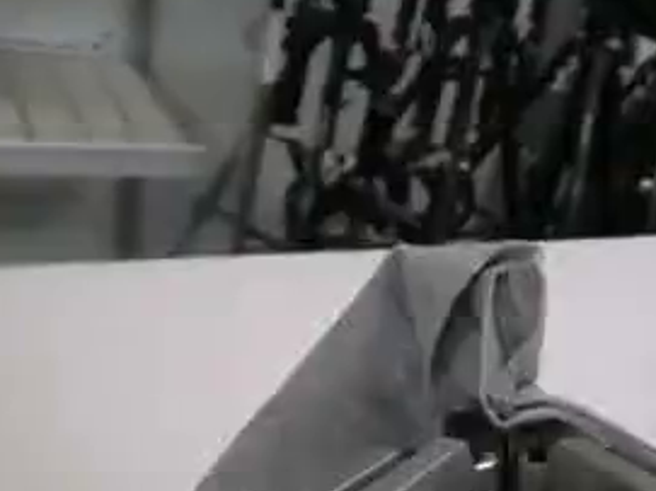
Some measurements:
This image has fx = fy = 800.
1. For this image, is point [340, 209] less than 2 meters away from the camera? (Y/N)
Y
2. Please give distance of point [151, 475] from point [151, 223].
1.0 meters
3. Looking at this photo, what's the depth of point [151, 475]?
0.4 meters
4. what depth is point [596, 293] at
0.7 meters
